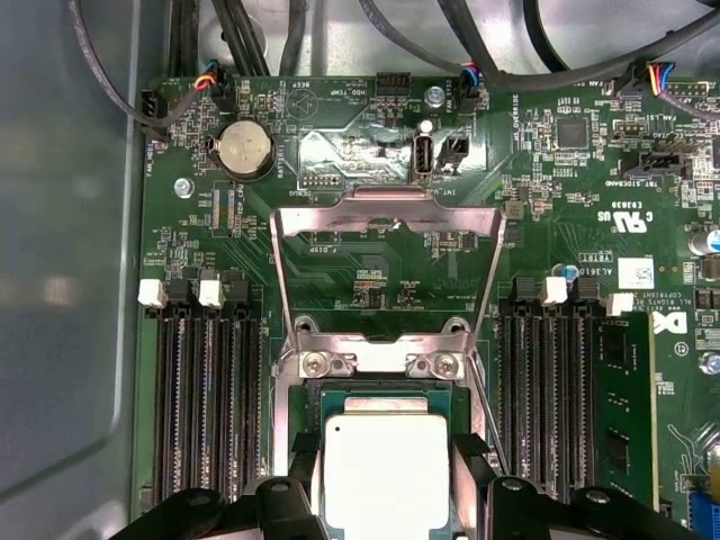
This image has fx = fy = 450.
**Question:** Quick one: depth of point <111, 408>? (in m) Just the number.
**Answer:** 0.154

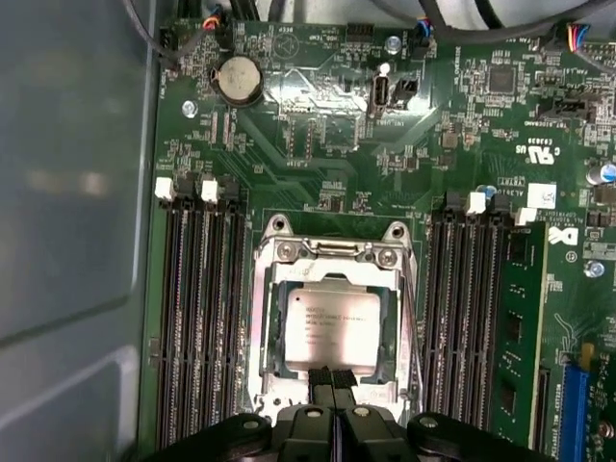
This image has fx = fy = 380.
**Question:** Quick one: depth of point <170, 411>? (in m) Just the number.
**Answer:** 0.182

